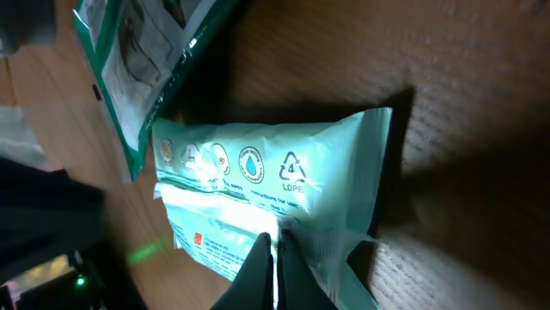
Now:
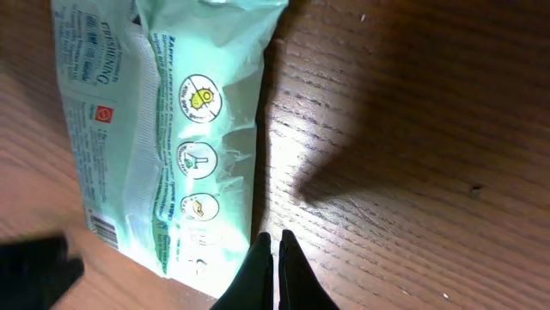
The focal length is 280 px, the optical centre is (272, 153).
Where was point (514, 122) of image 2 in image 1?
out of view
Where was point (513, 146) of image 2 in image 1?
out of view
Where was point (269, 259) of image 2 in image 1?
on the gripper
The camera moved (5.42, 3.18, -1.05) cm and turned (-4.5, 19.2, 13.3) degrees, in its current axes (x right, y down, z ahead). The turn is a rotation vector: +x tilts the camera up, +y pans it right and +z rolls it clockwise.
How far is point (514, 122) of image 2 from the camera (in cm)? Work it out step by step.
Match in image 1: out of view, so can't triangulate
Estimated depth ≈ 7.4 cm
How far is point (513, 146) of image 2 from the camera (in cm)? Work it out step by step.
Match in image 1: out of view, so can't triangulate
Estimated depth ≈ 7.6 cm
